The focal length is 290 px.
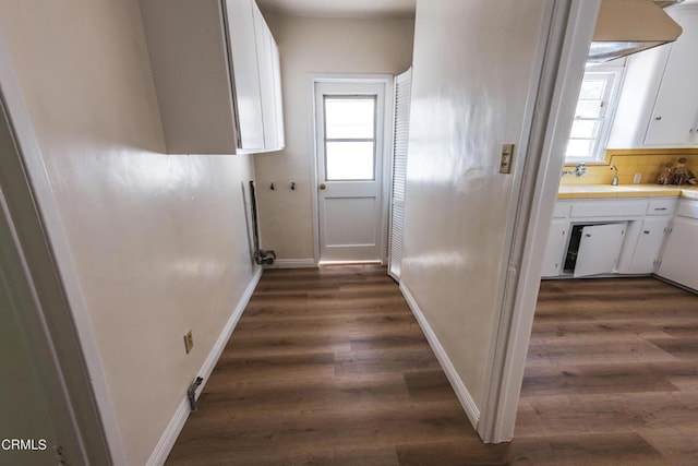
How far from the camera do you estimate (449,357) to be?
1.74 metres

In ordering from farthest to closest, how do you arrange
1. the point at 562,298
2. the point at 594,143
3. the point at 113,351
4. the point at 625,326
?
the point at 594,143, the point at 562,298, the point at 625,326, the point at 113,351

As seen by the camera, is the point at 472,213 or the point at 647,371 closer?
the point at 472,213

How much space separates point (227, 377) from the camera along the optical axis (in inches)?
69.1

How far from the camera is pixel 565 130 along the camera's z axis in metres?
0.96

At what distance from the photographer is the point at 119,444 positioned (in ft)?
3.30

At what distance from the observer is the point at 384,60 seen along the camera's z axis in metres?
2.87

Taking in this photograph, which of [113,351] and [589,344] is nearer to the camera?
[113,351]

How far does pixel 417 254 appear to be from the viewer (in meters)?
2.35

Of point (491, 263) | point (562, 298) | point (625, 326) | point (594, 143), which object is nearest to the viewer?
point (491, 263)

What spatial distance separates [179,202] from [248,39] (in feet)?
3.15

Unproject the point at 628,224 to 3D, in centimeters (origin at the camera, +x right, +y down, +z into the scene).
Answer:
(273, -9, 285)

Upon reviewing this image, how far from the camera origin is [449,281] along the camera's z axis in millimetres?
1727

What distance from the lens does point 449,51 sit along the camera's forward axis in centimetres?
165

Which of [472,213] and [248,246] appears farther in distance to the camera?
[248,246]

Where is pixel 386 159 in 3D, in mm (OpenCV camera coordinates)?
(404, -784, 3135)

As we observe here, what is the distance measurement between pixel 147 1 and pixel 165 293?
1.20m

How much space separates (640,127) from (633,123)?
0.07 metres

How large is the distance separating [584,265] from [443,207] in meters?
2.13

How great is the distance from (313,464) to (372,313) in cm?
127

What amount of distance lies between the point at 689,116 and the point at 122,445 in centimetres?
480

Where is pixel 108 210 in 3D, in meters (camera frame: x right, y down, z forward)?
(-0.82, -0.08, 0.99)

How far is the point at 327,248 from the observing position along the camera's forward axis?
3.43m
